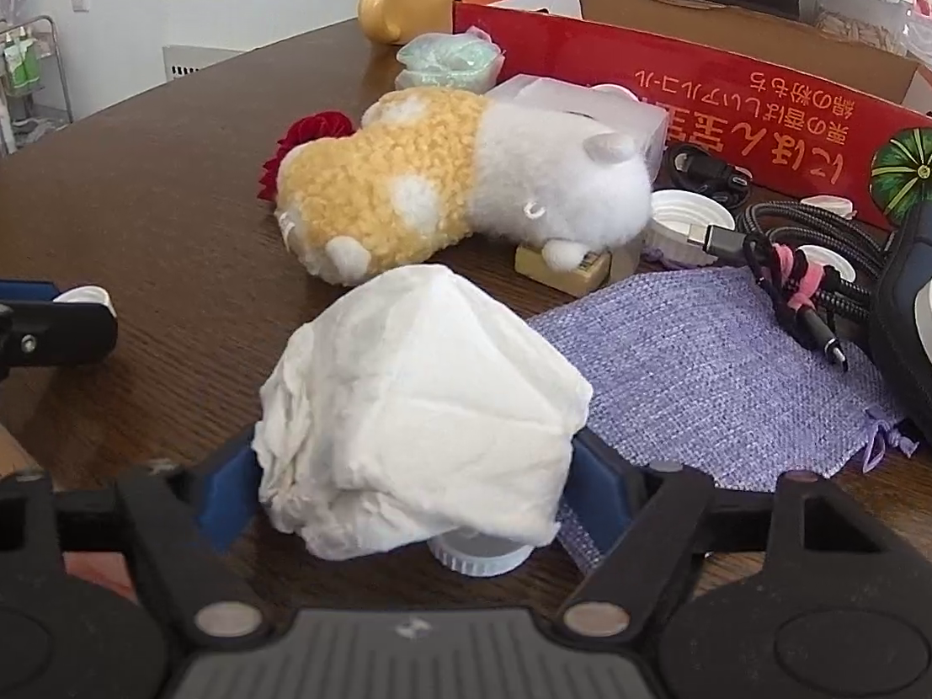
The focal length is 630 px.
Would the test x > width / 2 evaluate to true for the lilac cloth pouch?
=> yes
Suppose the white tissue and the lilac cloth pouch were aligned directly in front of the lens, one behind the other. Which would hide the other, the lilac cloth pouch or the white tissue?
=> the white tissue
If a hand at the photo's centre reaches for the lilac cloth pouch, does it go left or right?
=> right
